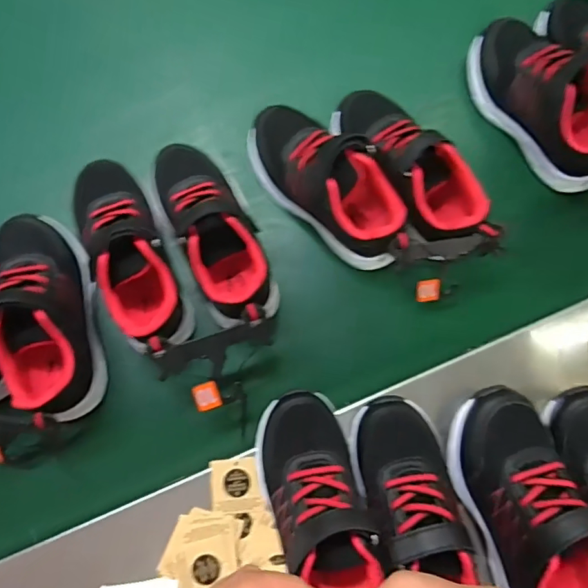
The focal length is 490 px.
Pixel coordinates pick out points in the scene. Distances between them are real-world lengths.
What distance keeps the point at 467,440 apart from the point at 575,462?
0.080 metres

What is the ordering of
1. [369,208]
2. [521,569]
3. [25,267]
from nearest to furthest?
1. [521,569]
2. [25,267]
3. [369,208]

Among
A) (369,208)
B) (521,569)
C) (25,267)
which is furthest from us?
(369,208)

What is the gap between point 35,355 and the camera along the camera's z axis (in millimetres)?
434

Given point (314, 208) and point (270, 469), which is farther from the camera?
point (314, 208)

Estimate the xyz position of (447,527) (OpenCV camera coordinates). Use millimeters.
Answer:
(108, 165, 347)

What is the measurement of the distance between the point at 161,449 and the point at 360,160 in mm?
323

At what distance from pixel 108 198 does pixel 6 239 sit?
0.334 feet

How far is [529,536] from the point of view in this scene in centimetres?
35.0

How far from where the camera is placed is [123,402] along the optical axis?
455mm

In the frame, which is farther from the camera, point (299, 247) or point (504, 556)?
point (299, 247)

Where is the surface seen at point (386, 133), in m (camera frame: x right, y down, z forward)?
(0.085, -0.149, 0.458)

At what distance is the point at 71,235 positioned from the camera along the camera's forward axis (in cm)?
45.9

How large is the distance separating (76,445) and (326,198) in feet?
1.058

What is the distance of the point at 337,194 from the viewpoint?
16.80 inches

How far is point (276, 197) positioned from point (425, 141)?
0.147 meters

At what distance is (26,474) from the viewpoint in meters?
0.441

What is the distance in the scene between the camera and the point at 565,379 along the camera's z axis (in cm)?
48.1

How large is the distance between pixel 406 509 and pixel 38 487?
0.326 meters

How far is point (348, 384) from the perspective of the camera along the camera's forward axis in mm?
459

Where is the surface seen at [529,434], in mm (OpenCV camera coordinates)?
(189, 113, 397)

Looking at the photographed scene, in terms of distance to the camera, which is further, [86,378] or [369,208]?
[369,208]

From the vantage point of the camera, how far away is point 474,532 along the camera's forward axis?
41.7 centimetres
